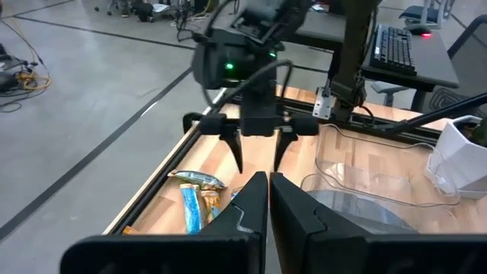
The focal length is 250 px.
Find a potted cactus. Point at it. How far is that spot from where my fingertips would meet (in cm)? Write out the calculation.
Where the fingertips would meet: pixel (268, 182), depth ≈ 11.0 cm
Potted cactus: pixel (459, 155), depth ≈ 51.0 cm
Ahead = object depth - fingertip depth = 51.0 - 11.0 = 40.0 cm
Right of the fingertips ≈ 43.7 cm
Down from the fingertips ≈ 1.5 cm
Straight-line distance = √(ahead² + right² + down²) = √(40.0² + 43.7² + 1.5²) = 59.3 cm
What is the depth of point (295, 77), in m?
2.71
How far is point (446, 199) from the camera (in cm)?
55.1
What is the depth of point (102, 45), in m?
3.16
